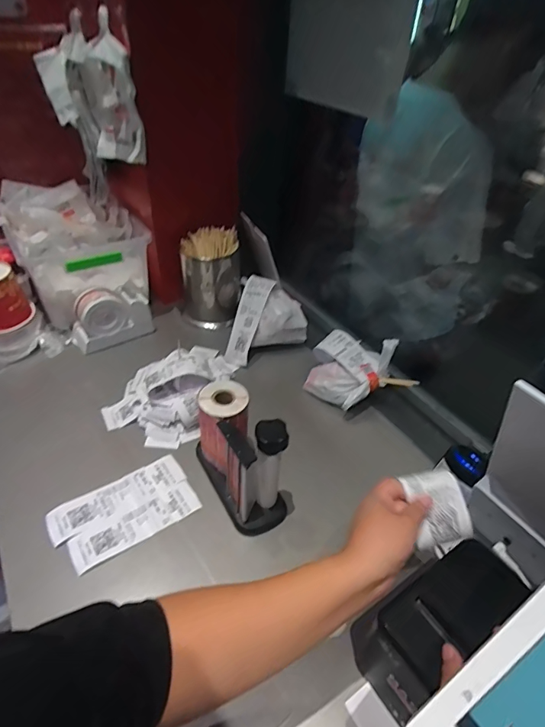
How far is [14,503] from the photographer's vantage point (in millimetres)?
688

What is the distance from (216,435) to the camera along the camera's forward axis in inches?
23.67

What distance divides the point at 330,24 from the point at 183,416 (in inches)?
31.54

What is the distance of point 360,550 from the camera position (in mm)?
374

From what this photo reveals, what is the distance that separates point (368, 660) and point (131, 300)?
2.337ft

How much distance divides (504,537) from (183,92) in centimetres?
86.3

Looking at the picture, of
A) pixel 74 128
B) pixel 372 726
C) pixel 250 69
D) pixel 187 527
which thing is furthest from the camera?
pixel 74 128

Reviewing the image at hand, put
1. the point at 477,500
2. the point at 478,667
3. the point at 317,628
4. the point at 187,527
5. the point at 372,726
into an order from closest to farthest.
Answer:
the point at 478,667, the point at 317,628, the point at 372,726, the point at 477,500, the point at 187,527

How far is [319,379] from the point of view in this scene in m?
0.78

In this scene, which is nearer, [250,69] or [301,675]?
[301,675]

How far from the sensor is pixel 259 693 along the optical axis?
448 mm

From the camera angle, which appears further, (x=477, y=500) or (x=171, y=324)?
(x=171, y=324)

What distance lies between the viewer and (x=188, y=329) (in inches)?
37.42

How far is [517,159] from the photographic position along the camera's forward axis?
1.82 m

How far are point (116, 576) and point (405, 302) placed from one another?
33.93 inches

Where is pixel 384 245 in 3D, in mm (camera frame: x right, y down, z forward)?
(296, -313, 1136)

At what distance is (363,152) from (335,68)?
0.24 m

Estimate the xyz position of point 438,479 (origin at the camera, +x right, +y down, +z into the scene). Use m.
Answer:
(0.169, 0.119, 0.438)

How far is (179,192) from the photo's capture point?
85.9 cm

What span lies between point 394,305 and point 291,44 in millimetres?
556

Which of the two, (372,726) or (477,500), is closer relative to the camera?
(372,726)

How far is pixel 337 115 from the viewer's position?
0.97 metres

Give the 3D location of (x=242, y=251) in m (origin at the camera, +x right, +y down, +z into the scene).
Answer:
(-0.064, -0.237, 0.907)
